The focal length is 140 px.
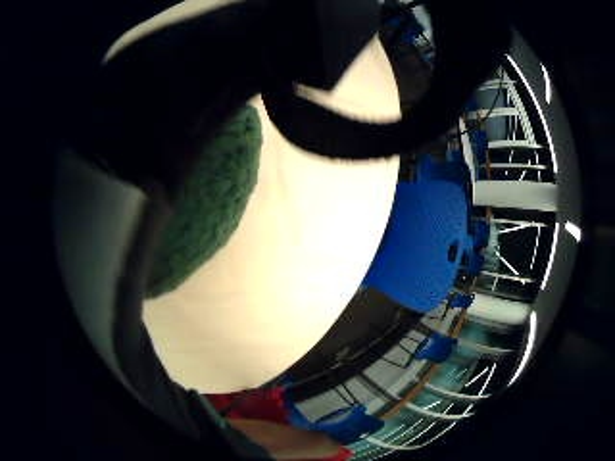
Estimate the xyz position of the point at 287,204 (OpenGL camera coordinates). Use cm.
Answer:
(-2.3, 1.6, -13.5)

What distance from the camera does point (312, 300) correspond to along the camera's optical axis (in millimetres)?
166

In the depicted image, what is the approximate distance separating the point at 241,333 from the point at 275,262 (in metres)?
0.10

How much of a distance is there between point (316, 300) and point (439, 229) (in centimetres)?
45.0

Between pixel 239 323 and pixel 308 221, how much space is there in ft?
0.44

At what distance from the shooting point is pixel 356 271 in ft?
0.65

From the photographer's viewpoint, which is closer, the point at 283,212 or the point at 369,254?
the point at 283,212

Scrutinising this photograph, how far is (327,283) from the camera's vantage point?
174 millimetres

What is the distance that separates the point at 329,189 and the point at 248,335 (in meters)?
0.19

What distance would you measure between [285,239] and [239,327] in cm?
11.3

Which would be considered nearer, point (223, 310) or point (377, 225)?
point (223, 310)

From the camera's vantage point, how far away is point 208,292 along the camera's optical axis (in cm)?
10.7

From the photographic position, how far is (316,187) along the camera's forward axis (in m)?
0.15

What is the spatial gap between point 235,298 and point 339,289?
0.427 feet

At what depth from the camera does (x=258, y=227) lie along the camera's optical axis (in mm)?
125

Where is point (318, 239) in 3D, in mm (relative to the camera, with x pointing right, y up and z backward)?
(6, -19, -158)

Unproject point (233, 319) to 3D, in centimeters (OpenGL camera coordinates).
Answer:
(-8.2, -10.3, -12.1)

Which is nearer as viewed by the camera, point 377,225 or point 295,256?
point 295,256

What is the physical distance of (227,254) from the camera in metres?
0.11

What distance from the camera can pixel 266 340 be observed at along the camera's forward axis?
142 millimetres

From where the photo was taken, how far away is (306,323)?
167 mm
